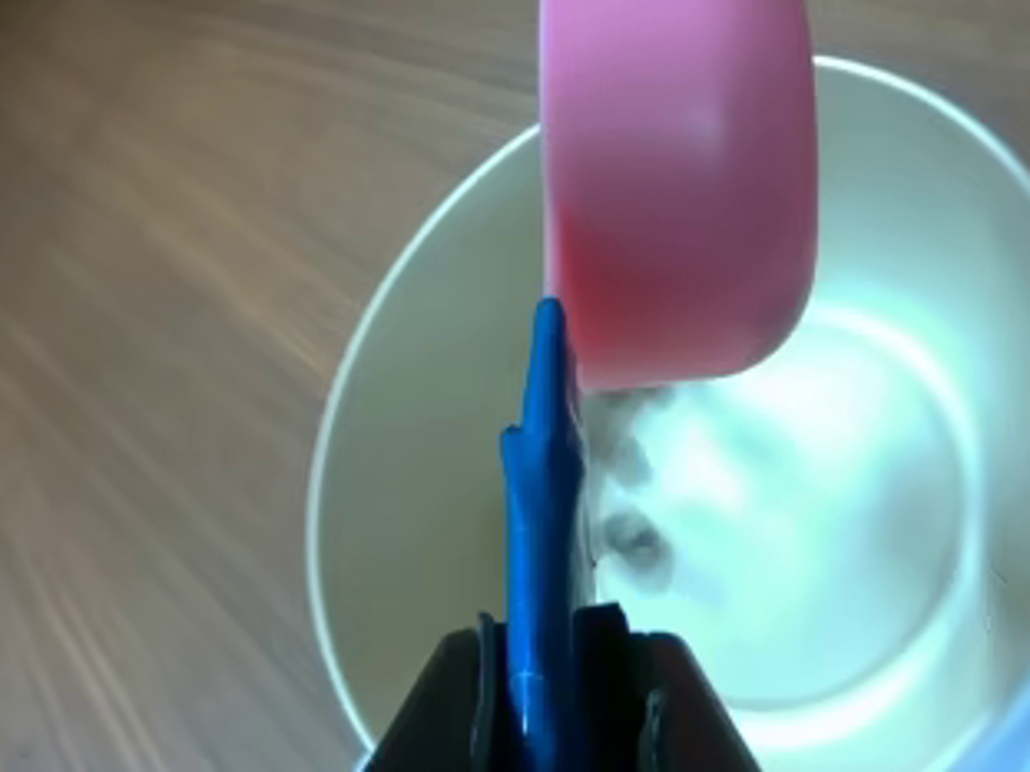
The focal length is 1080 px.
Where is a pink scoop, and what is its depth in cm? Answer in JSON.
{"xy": [673, 31], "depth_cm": 12.2}
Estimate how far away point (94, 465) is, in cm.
47.2
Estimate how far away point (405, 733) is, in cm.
7.2
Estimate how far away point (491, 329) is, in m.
0.28
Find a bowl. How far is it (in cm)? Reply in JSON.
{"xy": [852, 498], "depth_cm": 24.6}
